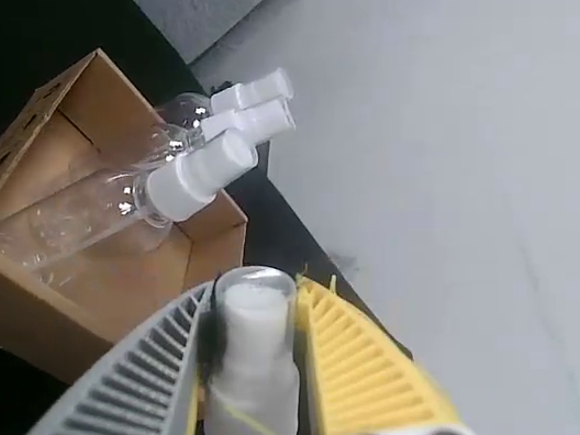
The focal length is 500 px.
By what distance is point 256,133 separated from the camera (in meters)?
0.244

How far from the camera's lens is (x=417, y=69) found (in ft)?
3.960

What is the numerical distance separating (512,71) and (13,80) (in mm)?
986

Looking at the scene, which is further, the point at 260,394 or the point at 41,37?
the point at 41,37

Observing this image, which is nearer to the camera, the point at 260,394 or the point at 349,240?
the point at 260,394

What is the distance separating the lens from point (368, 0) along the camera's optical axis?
146.3cm

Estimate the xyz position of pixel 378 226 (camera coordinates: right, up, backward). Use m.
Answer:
(0.189, -0.020, -1.064)

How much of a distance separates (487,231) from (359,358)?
0.884 meters

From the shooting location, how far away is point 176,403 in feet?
0.292

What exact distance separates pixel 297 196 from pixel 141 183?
1.065 meters

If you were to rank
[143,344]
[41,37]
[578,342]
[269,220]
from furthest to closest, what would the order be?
[578,342]
[269,220]
[41,37]
[143,344]

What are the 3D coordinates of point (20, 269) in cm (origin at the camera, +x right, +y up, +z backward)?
(-10.7, -2.1, -19.9)

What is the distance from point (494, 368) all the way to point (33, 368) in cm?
74.2

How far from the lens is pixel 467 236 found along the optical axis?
93.3 centimetres

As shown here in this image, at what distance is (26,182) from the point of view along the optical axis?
0.923 ft

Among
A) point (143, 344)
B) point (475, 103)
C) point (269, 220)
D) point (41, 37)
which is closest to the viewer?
point (143, 344)

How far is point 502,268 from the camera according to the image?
0.869 meters

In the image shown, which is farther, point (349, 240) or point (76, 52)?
point (349, 240)

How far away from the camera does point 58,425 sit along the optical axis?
0.256 ft

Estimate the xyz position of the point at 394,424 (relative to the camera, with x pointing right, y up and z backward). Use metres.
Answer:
(0.018, -0.035, -0.085)

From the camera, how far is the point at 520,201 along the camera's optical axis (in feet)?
2.956

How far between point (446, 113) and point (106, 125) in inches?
36.07

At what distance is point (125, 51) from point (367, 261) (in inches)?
28.82
